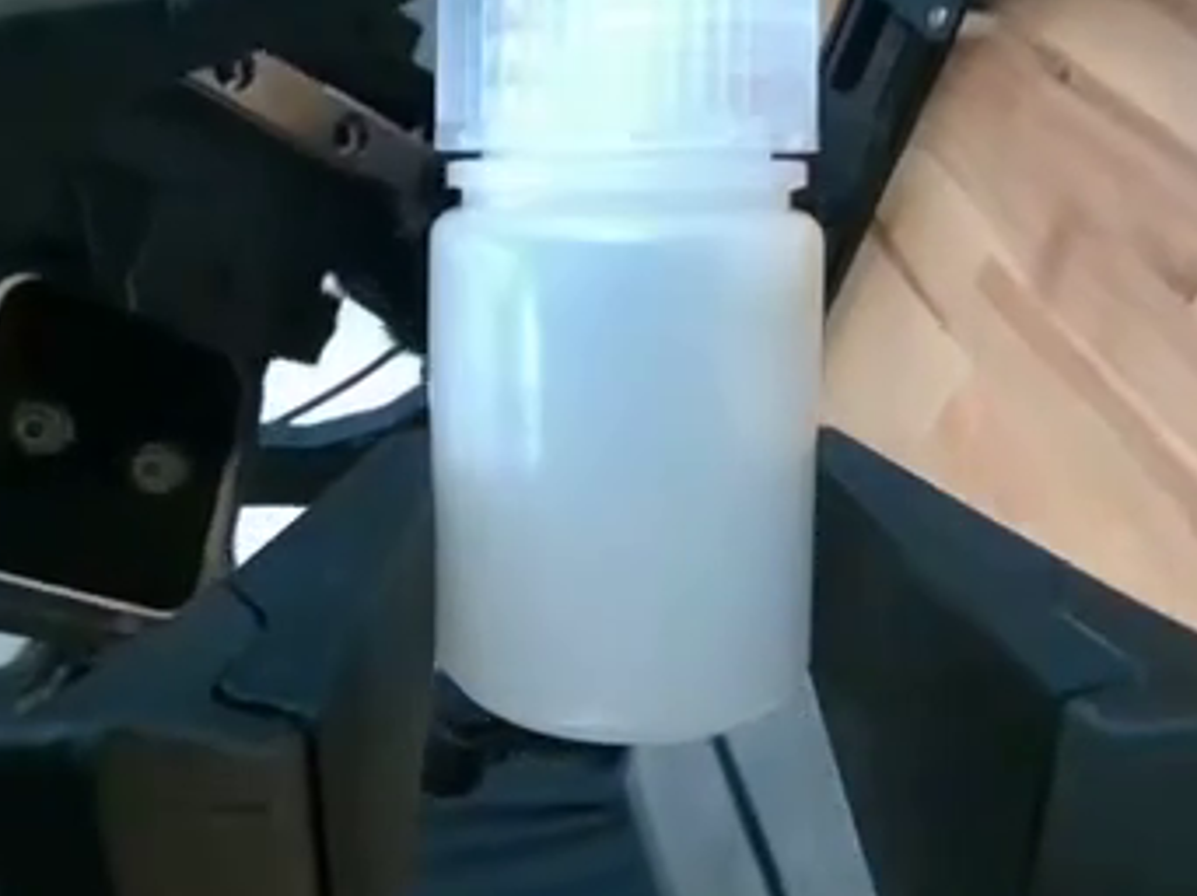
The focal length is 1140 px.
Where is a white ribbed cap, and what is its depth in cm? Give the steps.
Location: (628, 47)
Edges: (439, 43), (817, 43)
Size in pixels = 817 − 439 = 378 px
True size ≈ 3.1 cm
Distance from the camera = focal length × true size ÷ size in pixels = 1140 × 3.1 ÷ 378 = 9.3 cm
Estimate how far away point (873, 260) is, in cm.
57.3
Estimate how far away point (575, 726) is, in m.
0.09
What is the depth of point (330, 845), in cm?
6.4
